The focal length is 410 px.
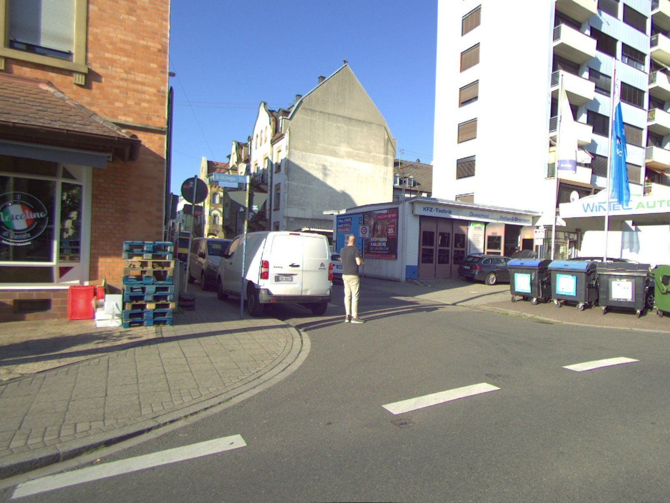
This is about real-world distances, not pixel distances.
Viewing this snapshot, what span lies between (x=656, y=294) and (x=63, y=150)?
46.5ft

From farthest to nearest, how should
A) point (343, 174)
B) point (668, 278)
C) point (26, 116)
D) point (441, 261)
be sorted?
1. point (343, 174)
2. point (441, 261)
3. point (668, 278)
4. point (26, 116)

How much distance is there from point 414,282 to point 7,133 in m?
15.7

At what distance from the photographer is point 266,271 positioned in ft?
30.2

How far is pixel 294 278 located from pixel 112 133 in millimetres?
4378

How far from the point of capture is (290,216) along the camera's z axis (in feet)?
127

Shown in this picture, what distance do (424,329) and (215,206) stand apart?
7112cm

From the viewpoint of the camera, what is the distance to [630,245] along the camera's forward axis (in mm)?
14868

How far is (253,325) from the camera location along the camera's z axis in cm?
808

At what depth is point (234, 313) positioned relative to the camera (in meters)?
9.20

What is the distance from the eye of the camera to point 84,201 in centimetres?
827

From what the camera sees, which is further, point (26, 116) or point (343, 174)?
point (343, 174)

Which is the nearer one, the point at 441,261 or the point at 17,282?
the point at 17,282

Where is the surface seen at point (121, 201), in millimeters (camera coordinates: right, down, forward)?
(-4229, -953, 8540)

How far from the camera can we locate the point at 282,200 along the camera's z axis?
3858cm

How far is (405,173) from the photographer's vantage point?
213ft

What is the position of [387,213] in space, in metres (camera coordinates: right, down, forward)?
(2.90, -2.00, 22.26)

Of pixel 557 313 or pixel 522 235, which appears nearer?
pixel 557 313

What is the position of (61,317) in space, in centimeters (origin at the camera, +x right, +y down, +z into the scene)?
(-500, 117, 792)

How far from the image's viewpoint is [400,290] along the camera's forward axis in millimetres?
16954

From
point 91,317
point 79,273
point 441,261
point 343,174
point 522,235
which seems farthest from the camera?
point 343,174

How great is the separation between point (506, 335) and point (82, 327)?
7370 mm

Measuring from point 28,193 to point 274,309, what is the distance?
5.47 m
